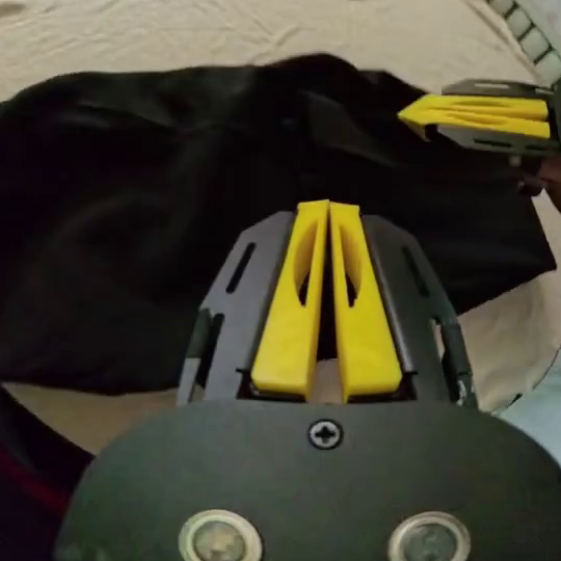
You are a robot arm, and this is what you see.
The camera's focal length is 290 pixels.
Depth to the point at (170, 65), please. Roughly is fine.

26 centimetres

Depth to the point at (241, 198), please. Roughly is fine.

25 centimetres

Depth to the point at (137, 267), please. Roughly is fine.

23 centimetres

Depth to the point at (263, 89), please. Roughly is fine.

24 centimetres

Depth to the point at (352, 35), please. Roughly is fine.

33 centimetres

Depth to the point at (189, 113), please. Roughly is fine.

23 centimetres

